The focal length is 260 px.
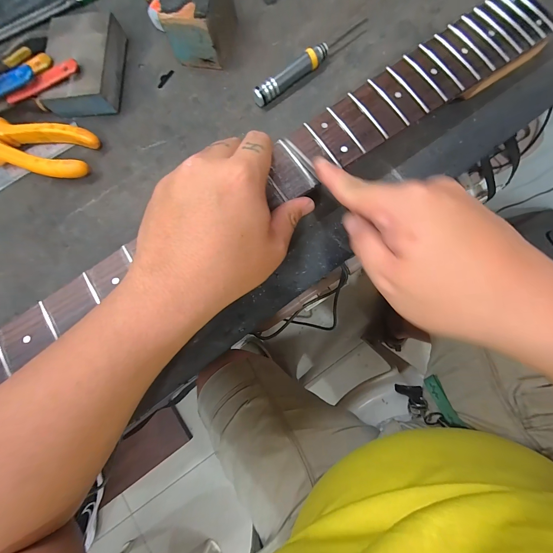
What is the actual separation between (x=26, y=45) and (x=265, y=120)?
0.928 feet

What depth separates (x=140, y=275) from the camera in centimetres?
17.2

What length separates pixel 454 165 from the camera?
249mm

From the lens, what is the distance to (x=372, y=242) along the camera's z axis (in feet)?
0.560

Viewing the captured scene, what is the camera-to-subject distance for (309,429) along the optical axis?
0.414m

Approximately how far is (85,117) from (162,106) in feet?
0.280

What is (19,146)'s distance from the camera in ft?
0.938

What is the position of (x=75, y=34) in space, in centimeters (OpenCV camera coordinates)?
(-20.7, -25.1, 27.5)

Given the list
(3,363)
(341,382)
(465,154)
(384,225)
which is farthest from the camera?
(341,382)

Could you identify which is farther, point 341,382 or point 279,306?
point 341,382

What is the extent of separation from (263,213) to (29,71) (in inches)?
11.40

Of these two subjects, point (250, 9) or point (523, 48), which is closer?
point (523, 48)

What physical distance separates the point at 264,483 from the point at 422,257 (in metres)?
0.400

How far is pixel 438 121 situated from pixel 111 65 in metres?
0.341

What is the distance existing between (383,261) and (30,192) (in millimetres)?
352

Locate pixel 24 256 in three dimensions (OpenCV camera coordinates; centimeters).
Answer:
(-25.2, -2.0, 27.3)

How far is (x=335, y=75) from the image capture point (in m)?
0.269

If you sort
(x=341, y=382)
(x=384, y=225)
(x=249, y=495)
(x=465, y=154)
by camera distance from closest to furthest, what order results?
(x=384, y=225) → (x=465, y=154) → (x=249, y=495) → (x=341, y=382)

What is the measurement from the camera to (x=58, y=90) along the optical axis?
269 millimetres

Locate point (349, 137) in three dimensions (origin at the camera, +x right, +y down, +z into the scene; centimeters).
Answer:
(6.4, -12.0, 22.3)

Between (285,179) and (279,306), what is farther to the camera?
(279,306)

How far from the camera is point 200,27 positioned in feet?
0.798

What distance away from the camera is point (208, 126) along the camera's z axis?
10.91 inches
